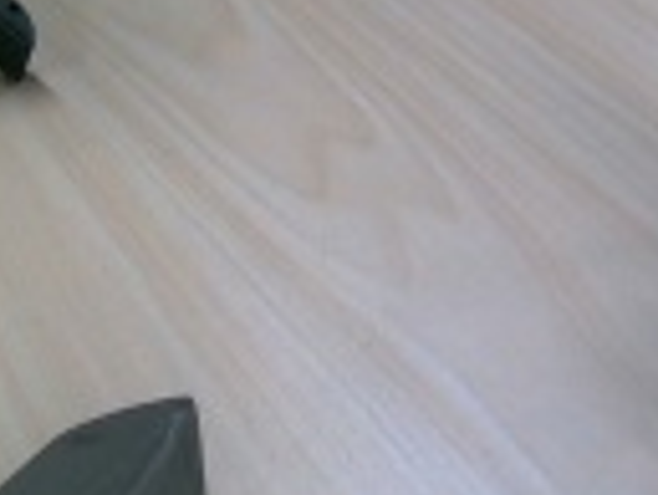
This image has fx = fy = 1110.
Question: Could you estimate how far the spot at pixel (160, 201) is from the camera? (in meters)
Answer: 0.307

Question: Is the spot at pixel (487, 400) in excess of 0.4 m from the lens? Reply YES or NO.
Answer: NO

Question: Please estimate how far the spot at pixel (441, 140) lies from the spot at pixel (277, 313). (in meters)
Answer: 0.070

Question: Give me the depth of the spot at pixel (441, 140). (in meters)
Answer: 0.300

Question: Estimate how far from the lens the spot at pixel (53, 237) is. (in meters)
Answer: 0.307

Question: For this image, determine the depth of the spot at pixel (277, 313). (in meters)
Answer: 0.265

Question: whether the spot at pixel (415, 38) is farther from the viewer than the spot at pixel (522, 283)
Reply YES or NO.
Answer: YES

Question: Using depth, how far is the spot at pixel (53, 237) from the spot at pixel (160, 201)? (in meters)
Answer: 0.029

